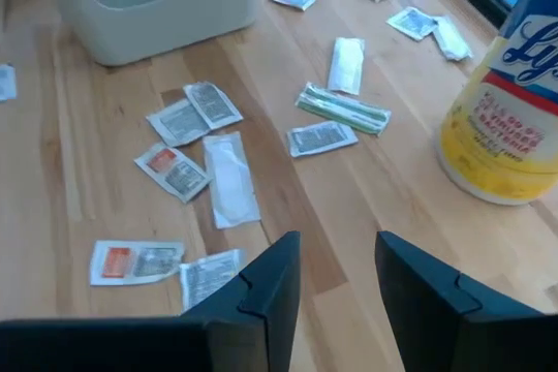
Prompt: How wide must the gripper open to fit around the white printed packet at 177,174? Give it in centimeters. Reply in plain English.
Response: The width across the white printed packet at 177,174 works out to 3.0 cm.

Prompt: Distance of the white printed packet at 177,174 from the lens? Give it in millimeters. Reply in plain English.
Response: The white printed packet at 177,174 has a depth from the camera of 275 mm.

